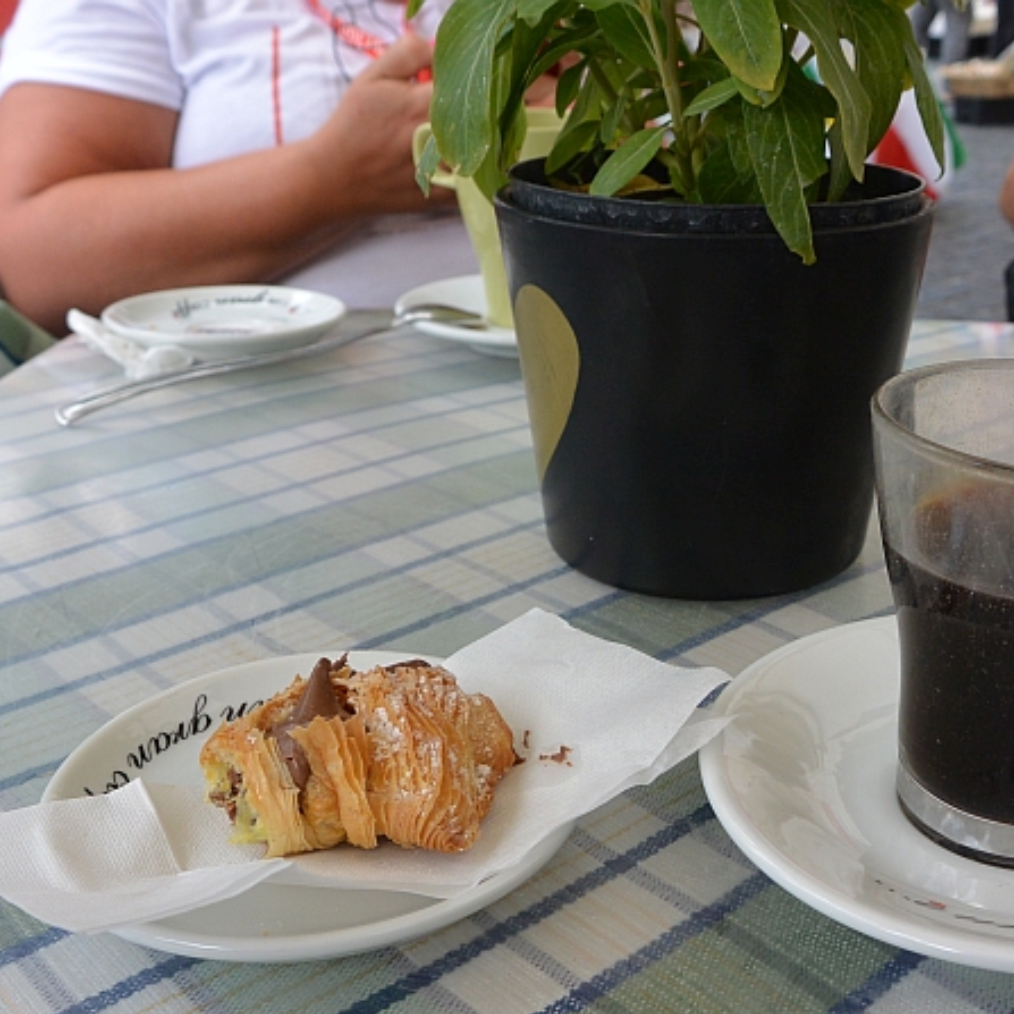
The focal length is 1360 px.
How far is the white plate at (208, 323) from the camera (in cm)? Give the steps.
Opposite edges: (100, 320), (342, 320)
Real size parallel to the image plane ≈ 12.0 cm
Apparent size = 342 − 100 = 242 px
Distance = focal length × real size / apparent size = 1360 × 12.0 / 242 = 67.4 cm
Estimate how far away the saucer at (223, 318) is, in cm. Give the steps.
Opposite edges: (107, 329), (345, 306)
Real size parallel to the image plane ≈ 11.8 cm
Apparent size = √((345 − 107)² + (329 − 306)²) = 239 px
Distance = focal length × real size / apparent size = 1360 × 11.8 / 239 = 67.1 cm
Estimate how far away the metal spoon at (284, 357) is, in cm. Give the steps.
Opposite edges: (55, 411), (480, 313)
Real size parallel to the image plane ≈ 19.7 cm
Apparent size = √((480 − 55)² + (411 − 313)²) = 436 px
Distance = focal length × real size / apparent size = 1360 × 19.7 / 436 = 61.4 cm
